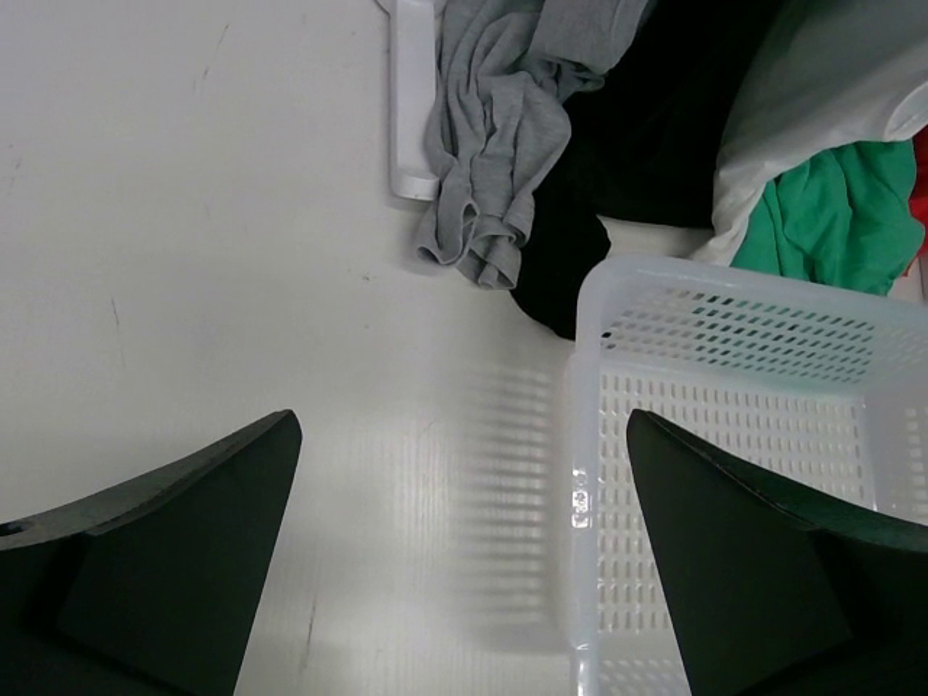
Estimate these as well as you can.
### If the white basket @ [798, 376] swapped spots with whatever lies at the centre of the frame, would the white basket @ [798, 376] head right or left?
Left.

### Which vertical line of a 3x3 composition grid lies closer to the green fabric @ [833, 224]: right or left?
Right.

